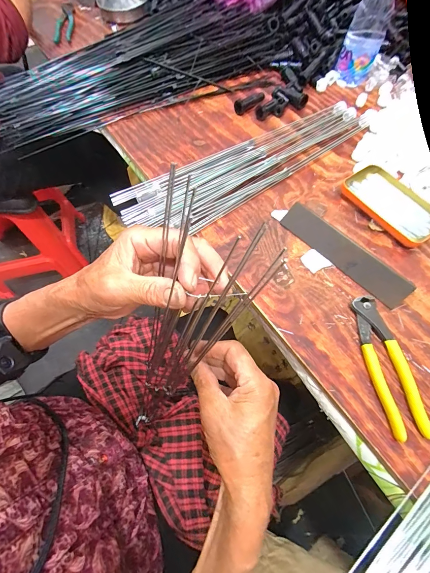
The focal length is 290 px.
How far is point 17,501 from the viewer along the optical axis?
0.189 metres

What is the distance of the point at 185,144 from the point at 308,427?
34.55 inches

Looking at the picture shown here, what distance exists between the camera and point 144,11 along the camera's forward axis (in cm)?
72.4

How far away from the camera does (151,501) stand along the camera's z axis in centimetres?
39.6

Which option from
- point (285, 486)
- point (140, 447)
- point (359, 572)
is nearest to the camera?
point (359, 572)

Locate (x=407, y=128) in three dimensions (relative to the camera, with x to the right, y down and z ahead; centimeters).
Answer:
(32.7, -26.9, 54.1)

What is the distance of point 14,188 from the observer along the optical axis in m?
0.805

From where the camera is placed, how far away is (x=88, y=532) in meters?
0.227

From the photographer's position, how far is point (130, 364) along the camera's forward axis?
0.495m

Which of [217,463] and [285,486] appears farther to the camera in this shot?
[285,486]

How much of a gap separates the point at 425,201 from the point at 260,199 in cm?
24.3

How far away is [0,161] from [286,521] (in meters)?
1.280

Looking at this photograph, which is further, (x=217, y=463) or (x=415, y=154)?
(x=415, y=154)

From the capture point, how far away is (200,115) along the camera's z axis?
1.914 ft

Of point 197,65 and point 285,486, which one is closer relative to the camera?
point 197,65

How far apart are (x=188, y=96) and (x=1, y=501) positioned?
67.1 centimetres

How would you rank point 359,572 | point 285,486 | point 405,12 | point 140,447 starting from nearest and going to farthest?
point 359,572, point 140,447, point 405,12, point 285,486

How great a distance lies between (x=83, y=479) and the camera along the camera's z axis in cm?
27.2

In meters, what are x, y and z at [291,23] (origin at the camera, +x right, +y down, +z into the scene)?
(0.158, -0.558, 0.669)

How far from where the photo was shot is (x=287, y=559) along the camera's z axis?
660 millimetres

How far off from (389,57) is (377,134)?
8.96 inches

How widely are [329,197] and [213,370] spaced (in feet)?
1.118

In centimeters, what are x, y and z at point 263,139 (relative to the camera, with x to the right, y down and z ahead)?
(8.1, -25.3, 53.0)
